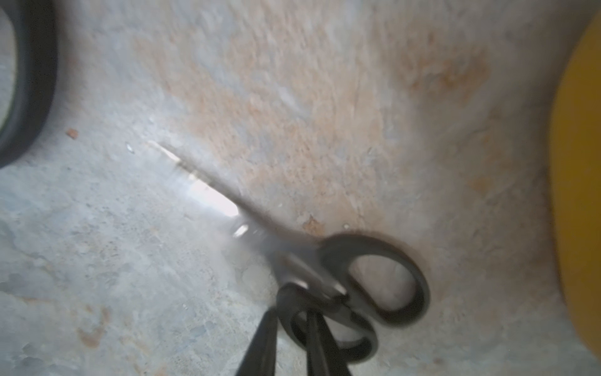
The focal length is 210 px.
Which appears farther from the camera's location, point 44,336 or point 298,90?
point 44,336

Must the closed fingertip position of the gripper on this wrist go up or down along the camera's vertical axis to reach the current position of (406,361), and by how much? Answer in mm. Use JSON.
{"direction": "down", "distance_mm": 26}

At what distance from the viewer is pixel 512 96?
0.067m

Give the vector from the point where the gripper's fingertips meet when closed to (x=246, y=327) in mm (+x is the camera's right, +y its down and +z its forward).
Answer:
(-23, 8, 6)

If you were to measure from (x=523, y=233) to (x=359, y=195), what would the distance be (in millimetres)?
65

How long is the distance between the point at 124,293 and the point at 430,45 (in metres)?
0.150

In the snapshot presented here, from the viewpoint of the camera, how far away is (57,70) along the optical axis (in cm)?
6.8

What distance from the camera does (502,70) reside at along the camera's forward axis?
65mm

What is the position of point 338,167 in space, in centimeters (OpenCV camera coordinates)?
(1.7, -1.0, 7.6)

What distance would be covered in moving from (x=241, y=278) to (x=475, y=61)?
11.0cm

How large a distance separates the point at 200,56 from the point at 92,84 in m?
0.038

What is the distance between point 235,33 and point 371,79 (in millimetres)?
44

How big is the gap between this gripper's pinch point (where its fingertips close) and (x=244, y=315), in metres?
0.023

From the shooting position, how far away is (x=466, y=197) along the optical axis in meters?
0.079

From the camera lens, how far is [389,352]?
10.4 cm

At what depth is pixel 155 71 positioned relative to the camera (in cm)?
6.8

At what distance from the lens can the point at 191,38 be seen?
0.214 feet

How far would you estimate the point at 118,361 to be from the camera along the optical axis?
11.2cm

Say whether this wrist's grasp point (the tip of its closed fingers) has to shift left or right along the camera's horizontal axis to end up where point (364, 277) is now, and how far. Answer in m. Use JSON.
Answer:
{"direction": "right", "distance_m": 0.030}

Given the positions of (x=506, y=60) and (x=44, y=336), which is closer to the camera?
(x=506, y=60)

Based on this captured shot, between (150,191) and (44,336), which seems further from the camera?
(44,336)

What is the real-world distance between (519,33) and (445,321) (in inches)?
4.10

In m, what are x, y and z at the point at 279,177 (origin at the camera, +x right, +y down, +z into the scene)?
(-0.005, -0.007, 0.078)

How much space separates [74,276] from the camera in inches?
3.73

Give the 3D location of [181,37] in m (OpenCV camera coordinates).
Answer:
(-0.034, -0.046, 0.065)
